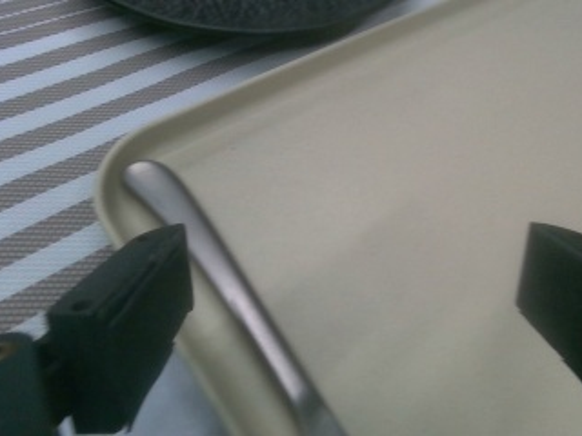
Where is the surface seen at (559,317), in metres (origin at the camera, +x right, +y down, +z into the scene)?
(0.055, 0.020, 0.077)

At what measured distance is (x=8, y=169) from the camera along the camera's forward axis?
0.161 meters

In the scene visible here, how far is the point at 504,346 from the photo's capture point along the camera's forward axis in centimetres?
14.0

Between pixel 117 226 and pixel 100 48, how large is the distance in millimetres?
110

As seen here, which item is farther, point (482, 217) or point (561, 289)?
point (482, 217)

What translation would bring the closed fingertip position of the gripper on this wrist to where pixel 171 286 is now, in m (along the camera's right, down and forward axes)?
(-0.042, 0.008, -0.028)

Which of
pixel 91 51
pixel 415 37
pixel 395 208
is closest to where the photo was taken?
pixel 395 208

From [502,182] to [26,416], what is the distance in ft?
0.617

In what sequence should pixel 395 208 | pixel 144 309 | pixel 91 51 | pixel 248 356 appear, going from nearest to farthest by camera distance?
pixel 144 309, pixel 248 356, pixel 395 208, pixel 91 51

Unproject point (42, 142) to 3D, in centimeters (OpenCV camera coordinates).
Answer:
(-10.3, -3.1, 16.9)

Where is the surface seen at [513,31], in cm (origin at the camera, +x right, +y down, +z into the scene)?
(14.2, -11.9, 24.1)

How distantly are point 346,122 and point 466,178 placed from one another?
0.061 meters

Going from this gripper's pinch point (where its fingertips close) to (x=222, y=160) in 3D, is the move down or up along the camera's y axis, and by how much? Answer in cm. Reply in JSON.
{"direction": "up", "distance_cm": 3.0}

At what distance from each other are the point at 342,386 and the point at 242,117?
11.9 cm

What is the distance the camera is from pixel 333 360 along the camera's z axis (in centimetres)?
13.3

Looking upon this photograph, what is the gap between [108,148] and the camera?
0.171 m

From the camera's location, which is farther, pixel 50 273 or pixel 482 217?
pixel 482 217

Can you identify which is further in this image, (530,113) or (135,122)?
(530,113)

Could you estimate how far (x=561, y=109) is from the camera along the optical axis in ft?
0.686

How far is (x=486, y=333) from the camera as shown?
0.142m

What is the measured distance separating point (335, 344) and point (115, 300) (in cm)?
8.8

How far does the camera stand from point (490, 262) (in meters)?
0.157

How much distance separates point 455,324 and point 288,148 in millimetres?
99

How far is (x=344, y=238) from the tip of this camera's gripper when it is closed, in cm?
4.4

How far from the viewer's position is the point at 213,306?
13.8cm

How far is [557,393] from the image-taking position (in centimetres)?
13.4

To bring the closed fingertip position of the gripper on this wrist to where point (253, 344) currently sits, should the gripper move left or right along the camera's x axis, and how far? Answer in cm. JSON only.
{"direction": "left", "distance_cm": 3.0}
